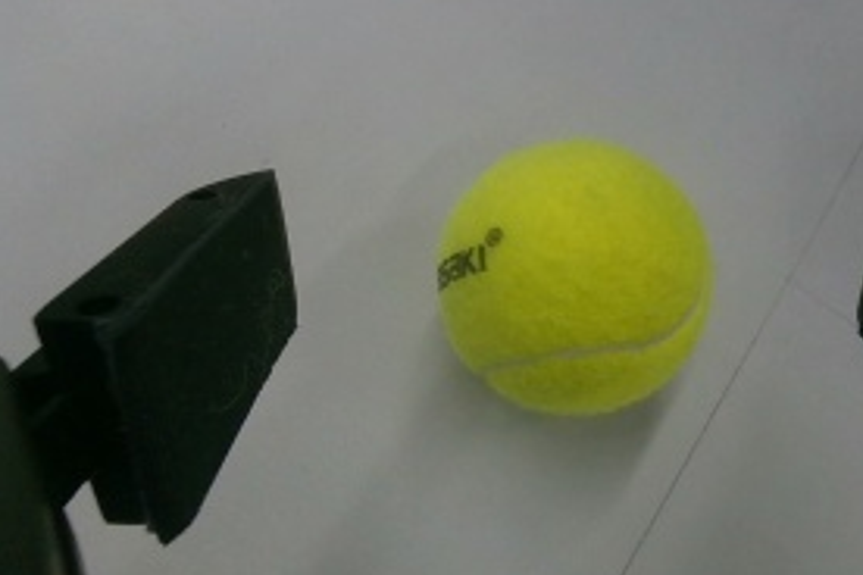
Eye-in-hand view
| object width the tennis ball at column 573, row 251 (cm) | 6 |
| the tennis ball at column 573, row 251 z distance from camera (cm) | 14 |
